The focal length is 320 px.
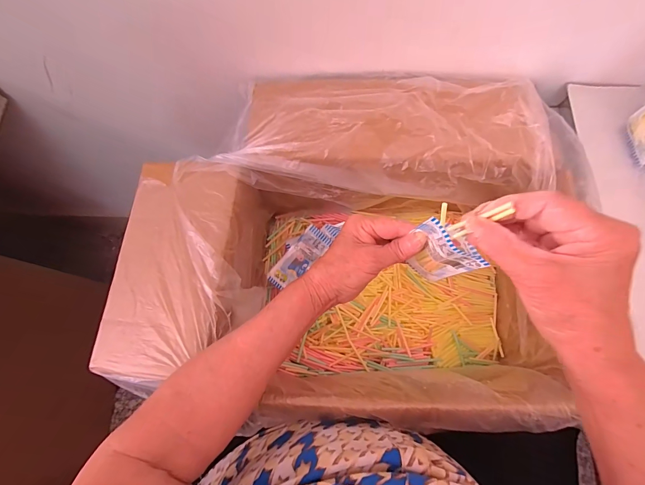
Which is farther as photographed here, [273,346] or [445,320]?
[445,320]

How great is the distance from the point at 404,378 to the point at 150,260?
30.6 cm

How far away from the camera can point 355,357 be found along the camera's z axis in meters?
0.474

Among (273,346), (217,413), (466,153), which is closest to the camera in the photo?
(217,413)

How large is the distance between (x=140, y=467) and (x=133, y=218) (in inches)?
9.65

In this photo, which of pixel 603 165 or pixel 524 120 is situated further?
pixel 603 165

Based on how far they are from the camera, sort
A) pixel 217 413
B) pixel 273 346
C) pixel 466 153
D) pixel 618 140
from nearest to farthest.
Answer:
pixel 217 413, pixel 273 346, pixel 466 153, pixel 618 140

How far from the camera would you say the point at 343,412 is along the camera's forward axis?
0.312 metres

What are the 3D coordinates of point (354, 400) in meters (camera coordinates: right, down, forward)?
(0.031, 0.156, 0.316)

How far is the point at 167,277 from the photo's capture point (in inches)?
13.34

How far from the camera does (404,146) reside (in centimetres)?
36.6

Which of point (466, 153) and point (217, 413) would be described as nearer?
point (217, 413)

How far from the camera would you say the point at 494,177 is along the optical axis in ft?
1.176

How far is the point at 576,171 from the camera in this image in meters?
0.366

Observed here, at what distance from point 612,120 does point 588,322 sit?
36.3 centimetres

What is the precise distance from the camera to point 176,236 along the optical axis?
13.60 inches

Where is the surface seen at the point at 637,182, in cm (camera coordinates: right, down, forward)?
(38.8, -7.3, 39.4)

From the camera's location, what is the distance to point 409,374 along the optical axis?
36.1 cm

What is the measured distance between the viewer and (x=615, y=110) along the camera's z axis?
401mm

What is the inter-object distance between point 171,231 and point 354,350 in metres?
0.300

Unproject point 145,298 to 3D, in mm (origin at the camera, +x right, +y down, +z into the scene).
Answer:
(-187, 59, 339)

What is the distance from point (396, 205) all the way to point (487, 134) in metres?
0.160

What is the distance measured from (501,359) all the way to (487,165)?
0.305 meters
